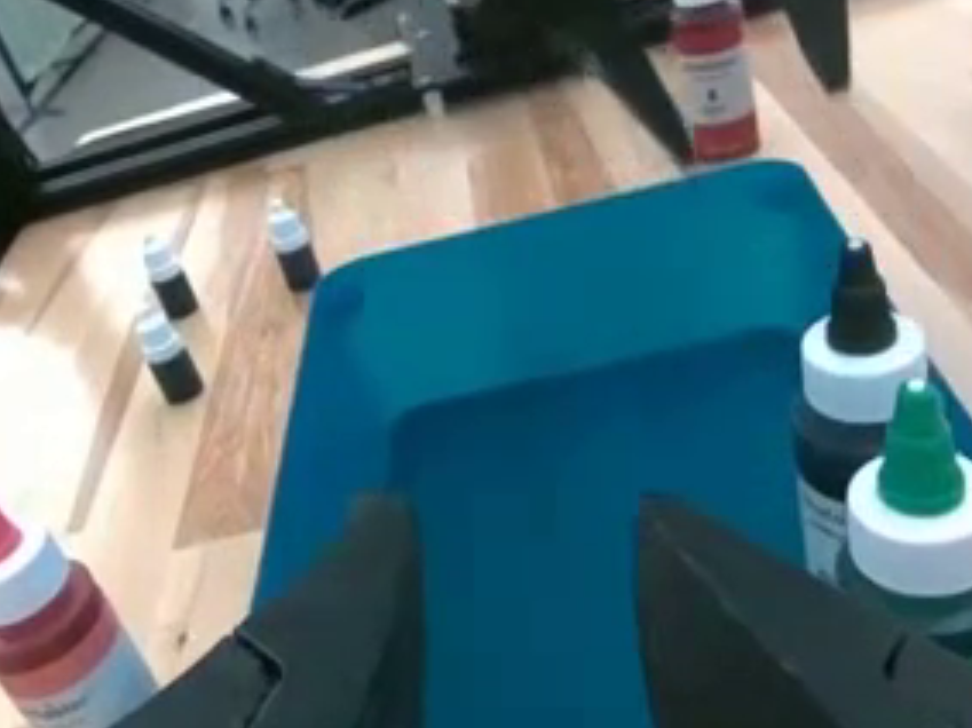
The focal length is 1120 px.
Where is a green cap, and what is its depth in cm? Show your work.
Pixel: (918, 475)
Opposite edges: (922, 379), (922, 513)
Apparent size = 513 − 379 = 134 px
True size ≈ 2.5 cm
Depth = focal length × true size ÷ apparent size = 1120 × 2.5 ÷ 134 = 20.9 cm
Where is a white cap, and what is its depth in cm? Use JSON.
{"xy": [925, 558], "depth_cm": 20.5}
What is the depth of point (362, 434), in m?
0.426
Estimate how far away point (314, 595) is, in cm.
8.1
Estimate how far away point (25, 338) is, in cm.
63.7
